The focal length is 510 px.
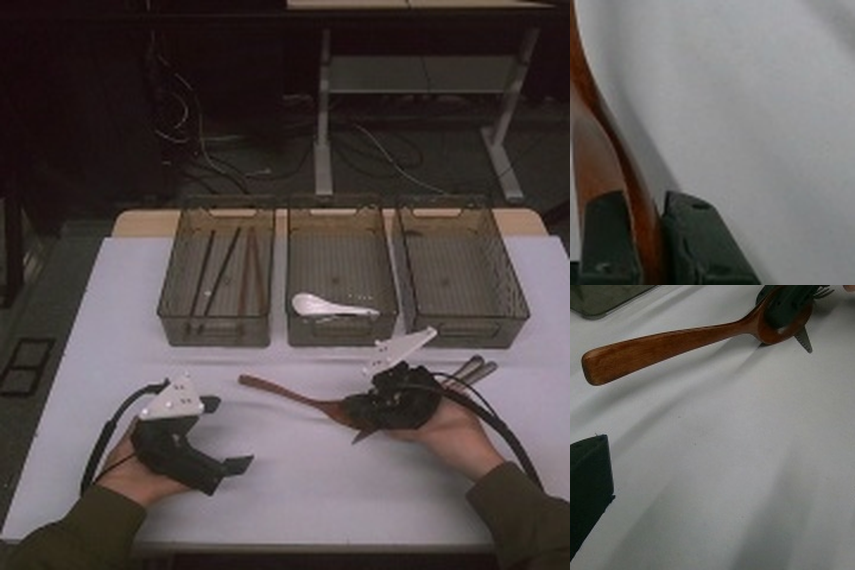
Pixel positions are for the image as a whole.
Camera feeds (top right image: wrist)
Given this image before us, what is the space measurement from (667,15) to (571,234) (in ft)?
0.242

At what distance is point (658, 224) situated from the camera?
0.091 meters

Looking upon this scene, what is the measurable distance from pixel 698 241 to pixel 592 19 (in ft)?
0.315

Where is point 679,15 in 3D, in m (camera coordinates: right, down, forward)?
(-0.010, -0.037, 0.158)

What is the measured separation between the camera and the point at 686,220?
0.089 m

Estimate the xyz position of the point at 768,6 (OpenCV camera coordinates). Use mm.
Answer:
(15, -39, 162)

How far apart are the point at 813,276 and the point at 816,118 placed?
0.139 ft

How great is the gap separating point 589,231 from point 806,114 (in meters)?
0.078

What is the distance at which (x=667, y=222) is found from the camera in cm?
9.2

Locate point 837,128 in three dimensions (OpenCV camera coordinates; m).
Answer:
(0.030, -0.003, 0.142)

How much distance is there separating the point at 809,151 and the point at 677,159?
33mm

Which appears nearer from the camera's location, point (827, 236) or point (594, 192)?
point (594, 192)

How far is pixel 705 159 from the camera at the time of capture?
0.133 metres

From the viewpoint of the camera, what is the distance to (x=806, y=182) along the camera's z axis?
0.436 ft

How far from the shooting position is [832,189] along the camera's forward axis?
0.435 ft

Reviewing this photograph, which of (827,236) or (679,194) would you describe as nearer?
(679,194)

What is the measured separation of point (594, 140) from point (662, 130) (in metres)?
0.037

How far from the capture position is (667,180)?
0.129m

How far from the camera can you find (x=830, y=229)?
0.417 ft

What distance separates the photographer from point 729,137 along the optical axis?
0.450 feet
